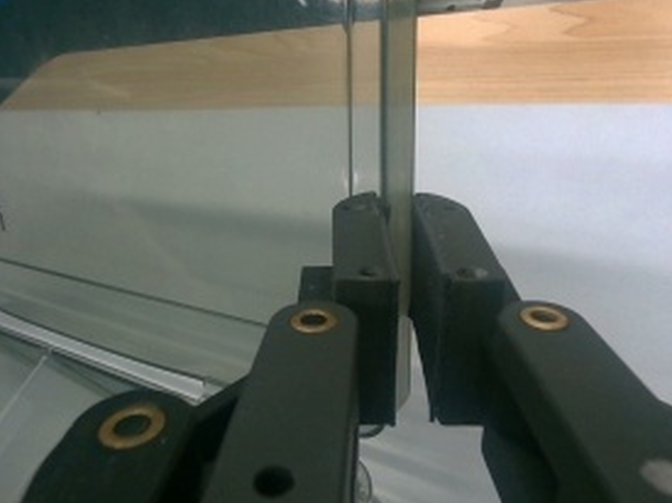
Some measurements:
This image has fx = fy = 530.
quick q: the lid near (147, 167) under 300 millimeters from the cam? (yes/no)
Yes

quick q: the point at (74, 84) under 350 millimeters from the cam? (yes/no)
Yes

quick q: the point at (262, 50) under 300 millimeters from the cam? (yes/no)
Yes

quick q: the point at (138, 294) under 130 millimeters from the cam? (yes/no)
No

